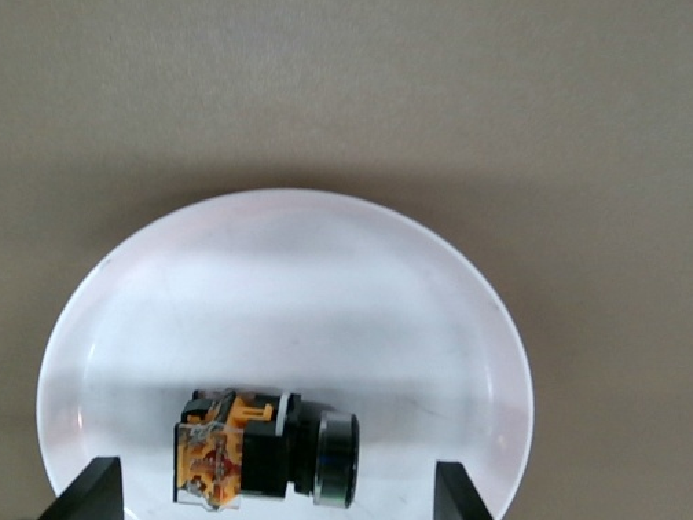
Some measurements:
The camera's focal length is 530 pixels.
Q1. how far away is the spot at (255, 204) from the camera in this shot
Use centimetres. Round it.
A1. Approximately 18 cm

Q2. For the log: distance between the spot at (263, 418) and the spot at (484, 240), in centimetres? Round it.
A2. Approximately 11 cm

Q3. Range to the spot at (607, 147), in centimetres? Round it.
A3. Approximately 20 cm

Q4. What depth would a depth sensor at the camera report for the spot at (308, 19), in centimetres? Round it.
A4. Approximately 18 cm

